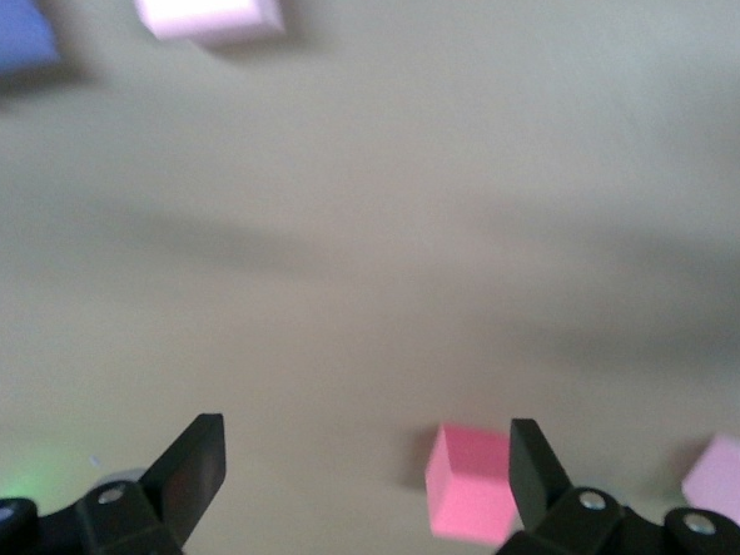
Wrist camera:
In the gripper's forward direction, the gap from the tips to the pink block at (471, 501) measures 19.5 centimetres.
The arm brings its fingertips to the bluish-purple block at (23, 31) by translating the gripper 21.4 centimetres left, 18.7 centimetres up and 14.0 centimetres forward.
The end effector points straight at the pink block at (471, 501) after shifting 6.6 centimetres right and 14.1 centimetres down.
